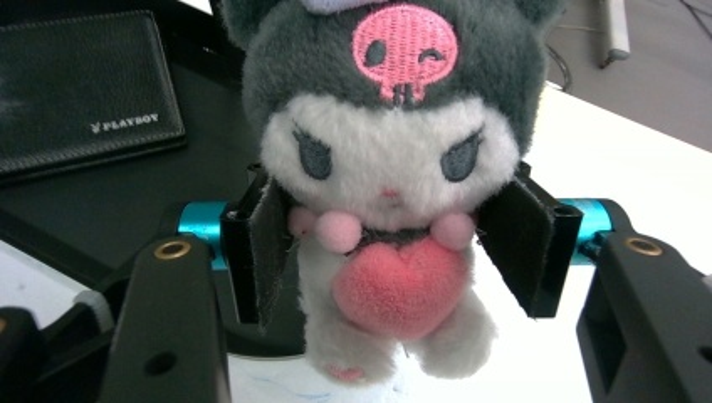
Operator: What is the distance between the camera and the spot at pixel (670, 195)?
Robot: 237 mm.
Operator: What is the distance between the camera and the spot at pixel (358, 220)?
Robot: 90 mm.
Operator: What is the distance between the camera and the spot at pixel (190, 209)?
Robot: 86 mm.
Operator: What is the distance between the camera and the spot at pixel (701, 138)?
Robot: 1168 mm.
Operator: What is the distance between the camera and the spot at pixel (355, 308)?
Robot: 90 mm.
Operator: What is the distance between the camera and the spot at pixel (259, 89)?
Robot: 84 mm.
Operator: In this picture, how far from the camera is the spot at pixel (481, 220)?
Robot: 108 mm.
